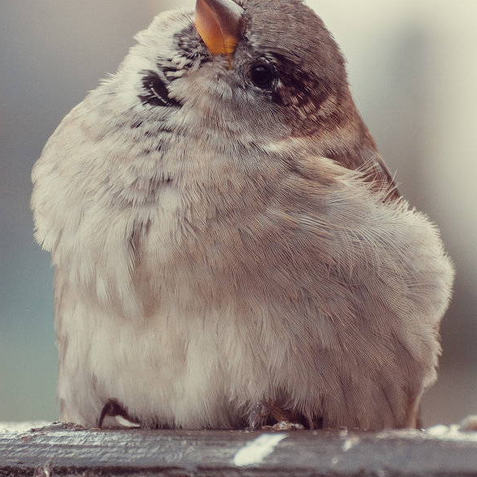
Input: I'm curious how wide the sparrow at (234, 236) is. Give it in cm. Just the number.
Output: 8.6
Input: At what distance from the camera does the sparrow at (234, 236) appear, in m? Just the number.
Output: 0.239
